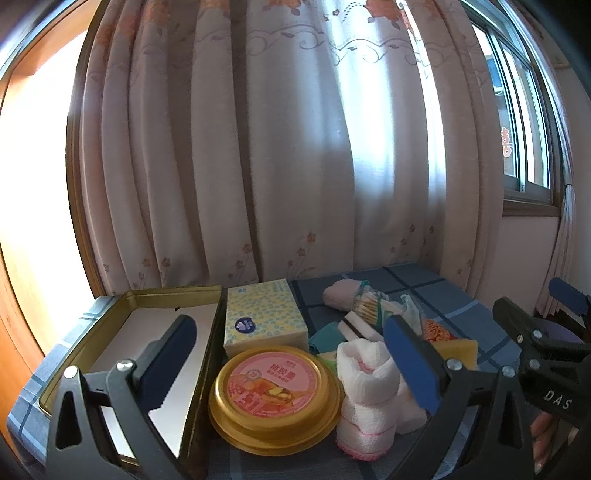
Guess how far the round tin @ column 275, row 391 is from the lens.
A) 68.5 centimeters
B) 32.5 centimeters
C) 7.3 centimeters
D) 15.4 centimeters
D)
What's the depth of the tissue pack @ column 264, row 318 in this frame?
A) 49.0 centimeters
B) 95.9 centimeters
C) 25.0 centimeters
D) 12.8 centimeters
C)
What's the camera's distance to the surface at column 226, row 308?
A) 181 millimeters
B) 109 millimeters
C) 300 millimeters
C)
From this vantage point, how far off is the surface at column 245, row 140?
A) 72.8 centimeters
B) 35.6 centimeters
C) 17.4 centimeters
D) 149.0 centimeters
B)
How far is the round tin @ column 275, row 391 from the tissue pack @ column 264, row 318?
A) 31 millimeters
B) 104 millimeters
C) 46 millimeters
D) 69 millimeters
B)
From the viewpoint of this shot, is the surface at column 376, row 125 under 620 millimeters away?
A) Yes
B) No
A)
